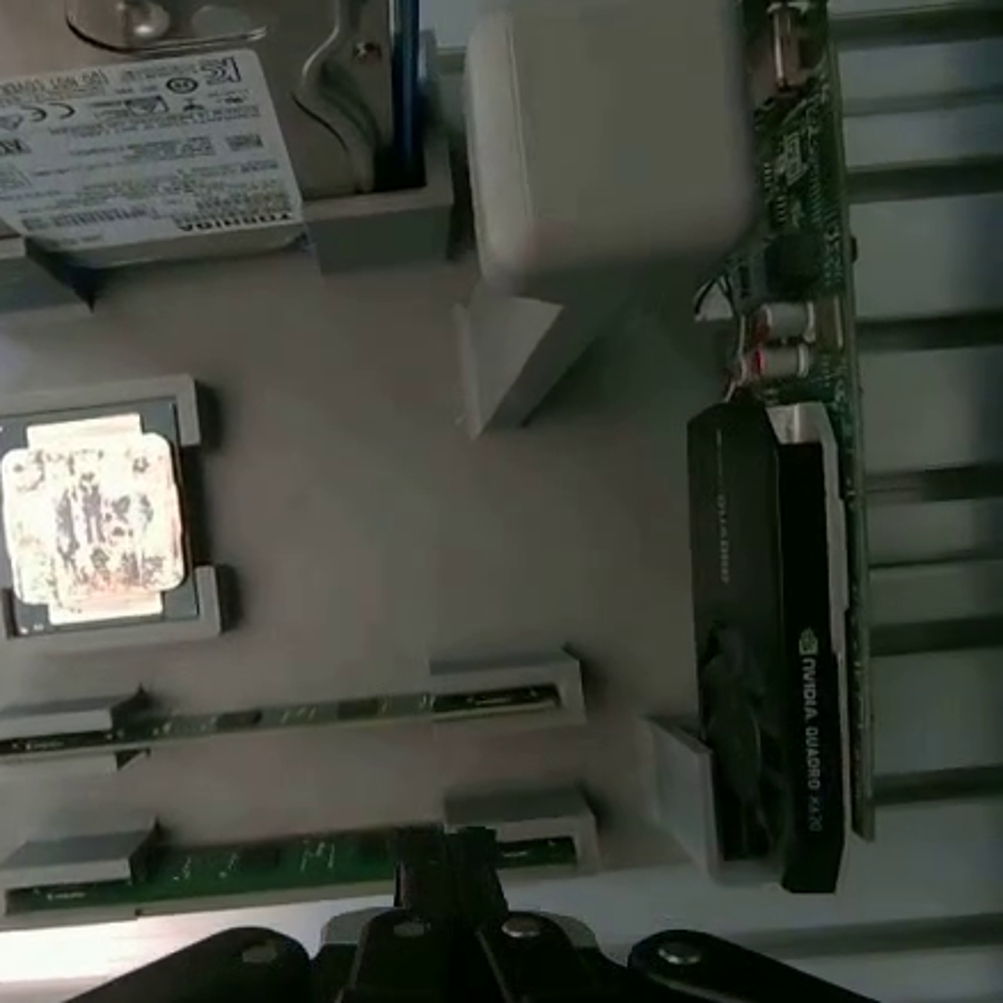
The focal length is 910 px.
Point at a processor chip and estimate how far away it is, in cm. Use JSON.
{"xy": [90, 493], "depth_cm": 21.8}
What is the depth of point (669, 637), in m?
0.229
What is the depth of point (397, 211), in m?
0.194
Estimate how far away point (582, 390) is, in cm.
22.8
